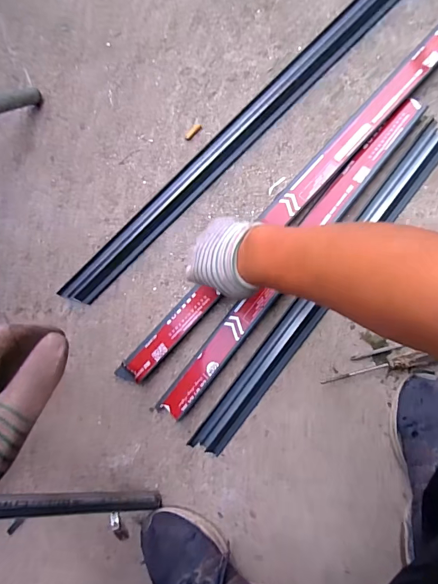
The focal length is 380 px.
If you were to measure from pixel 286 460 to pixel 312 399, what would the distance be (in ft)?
0.318

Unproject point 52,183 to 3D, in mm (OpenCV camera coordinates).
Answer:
(-277, -182, 626)

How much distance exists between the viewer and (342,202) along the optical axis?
559 millimetres

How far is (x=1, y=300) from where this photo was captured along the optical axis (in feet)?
2.105

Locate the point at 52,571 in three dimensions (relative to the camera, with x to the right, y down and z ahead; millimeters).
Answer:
(-252, 419, 620)

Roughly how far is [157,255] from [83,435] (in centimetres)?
30.5

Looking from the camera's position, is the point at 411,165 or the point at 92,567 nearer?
the point at 411,165

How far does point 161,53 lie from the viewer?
0.605m

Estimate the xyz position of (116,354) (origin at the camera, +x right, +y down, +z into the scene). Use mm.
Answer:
(-162, 96, 618)

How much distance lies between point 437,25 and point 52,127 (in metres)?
0.629

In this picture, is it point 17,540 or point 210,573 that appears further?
point 17,540

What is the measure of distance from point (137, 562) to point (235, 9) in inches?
34.53

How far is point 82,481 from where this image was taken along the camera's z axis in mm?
636

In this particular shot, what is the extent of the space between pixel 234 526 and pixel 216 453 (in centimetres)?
10.7

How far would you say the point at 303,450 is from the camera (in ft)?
1.952

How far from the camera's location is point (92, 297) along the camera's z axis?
62.4 cm

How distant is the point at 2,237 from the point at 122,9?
435mm

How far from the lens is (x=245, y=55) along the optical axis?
1.924ft

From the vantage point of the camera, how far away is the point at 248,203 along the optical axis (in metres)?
0.600

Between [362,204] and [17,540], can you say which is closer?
[362,204]

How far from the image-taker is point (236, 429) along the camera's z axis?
0.600m
